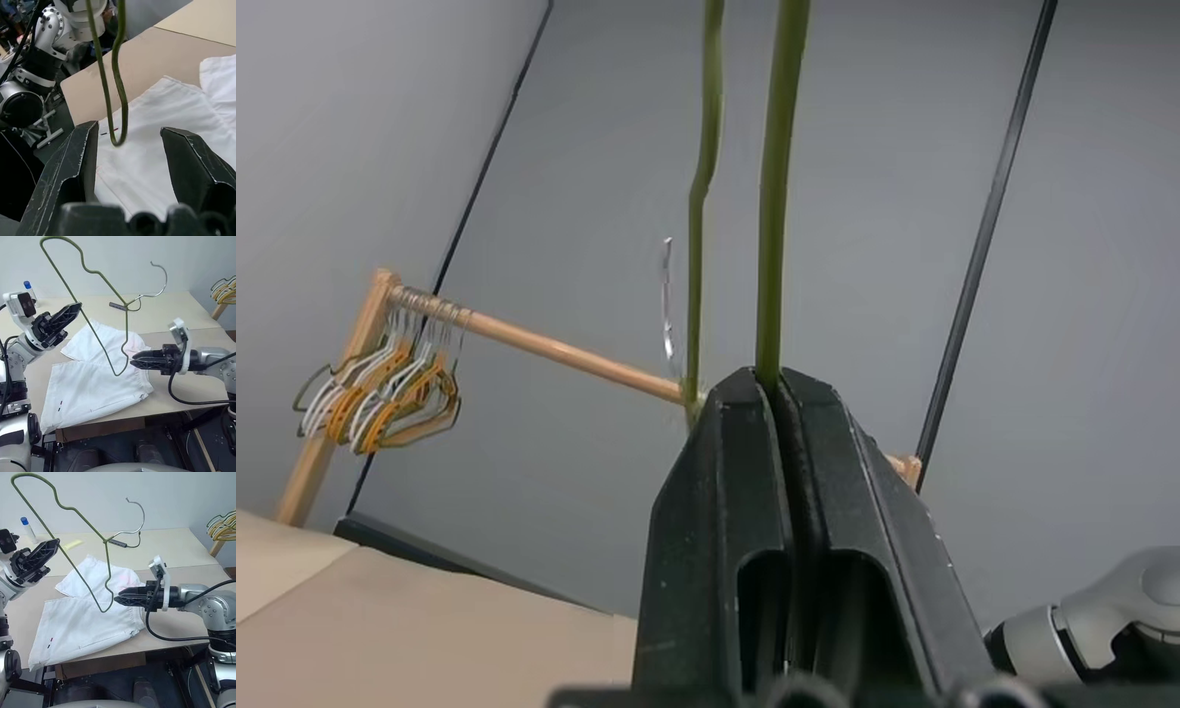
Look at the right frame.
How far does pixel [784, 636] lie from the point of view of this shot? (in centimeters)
6.4cm

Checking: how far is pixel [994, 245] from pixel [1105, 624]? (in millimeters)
1119mm

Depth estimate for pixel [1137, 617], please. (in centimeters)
33.3cm

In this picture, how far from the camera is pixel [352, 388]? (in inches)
26.2in

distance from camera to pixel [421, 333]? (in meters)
0.764m

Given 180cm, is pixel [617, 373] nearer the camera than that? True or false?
True

